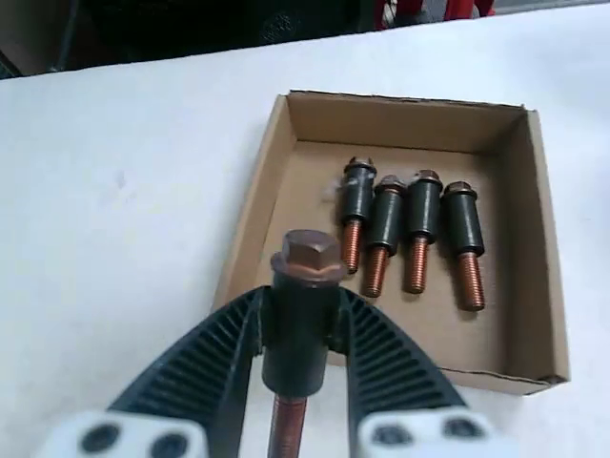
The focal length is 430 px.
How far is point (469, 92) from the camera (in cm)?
33.5
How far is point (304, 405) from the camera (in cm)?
13.6
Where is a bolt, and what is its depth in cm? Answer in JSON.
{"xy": [460, 196], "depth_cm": 26.2}
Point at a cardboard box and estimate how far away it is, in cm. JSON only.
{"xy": [507, 348], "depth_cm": 21.7}
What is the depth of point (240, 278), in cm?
23.3
